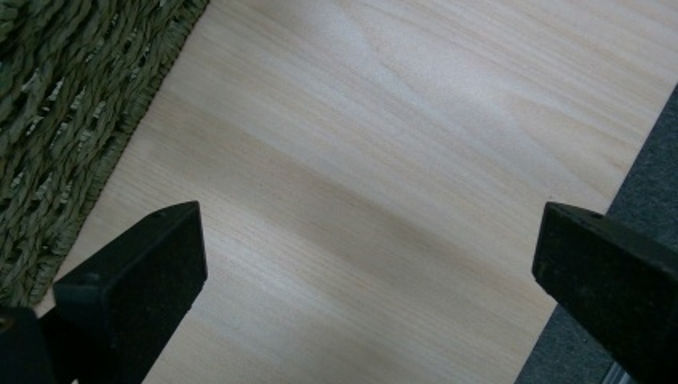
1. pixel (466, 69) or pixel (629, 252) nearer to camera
pixel (629, 252)
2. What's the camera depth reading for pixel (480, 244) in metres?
0.147m
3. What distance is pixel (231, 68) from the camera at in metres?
0.150m
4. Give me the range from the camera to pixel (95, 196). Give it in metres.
0.148m
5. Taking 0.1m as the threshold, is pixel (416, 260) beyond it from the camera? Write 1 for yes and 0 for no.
1
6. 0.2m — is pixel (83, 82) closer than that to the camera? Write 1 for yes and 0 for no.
1
